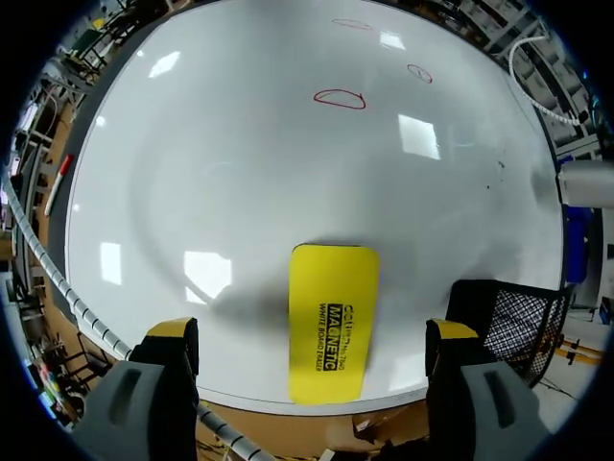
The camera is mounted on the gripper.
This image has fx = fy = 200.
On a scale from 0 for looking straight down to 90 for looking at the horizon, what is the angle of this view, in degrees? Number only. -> 4
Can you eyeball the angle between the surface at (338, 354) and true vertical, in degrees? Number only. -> 89
